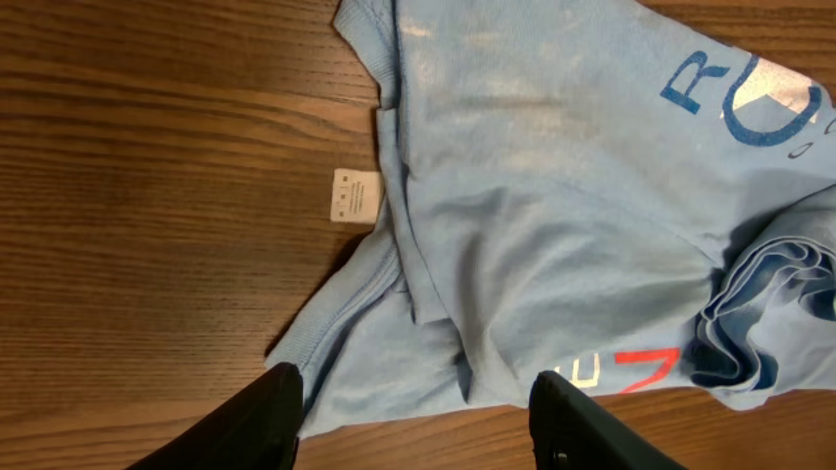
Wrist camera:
- the small white label at pixel [358, 184] grip opening (cm): 2.4
- depth at the blue fabric at pixel [605, 148] (cm): 22.8
- range to the small white label at pixel [358, 184] (cm): 20.3
